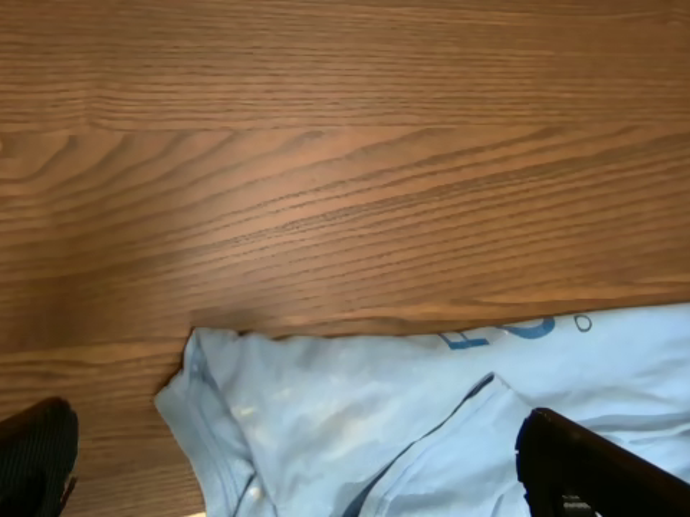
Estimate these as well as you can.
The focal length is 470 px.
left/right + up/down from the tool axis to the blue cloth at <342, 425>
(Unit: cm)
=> Move 2.6 cm to the right and 14.4 cm down.
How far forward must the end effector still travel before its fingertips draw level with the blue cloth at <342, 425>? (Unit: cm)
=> It's 14.0 cm.
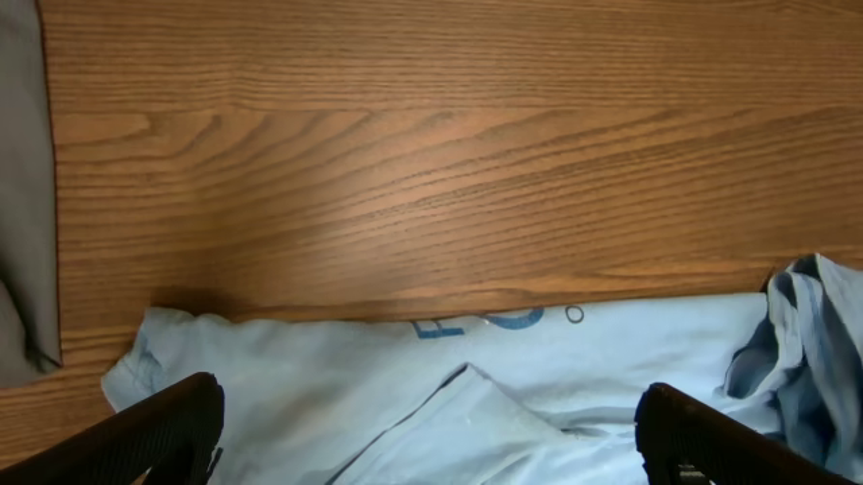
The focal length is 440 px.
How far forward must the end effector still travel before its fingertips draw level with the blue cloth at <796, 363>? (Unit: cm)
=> It's 20.3 cm.
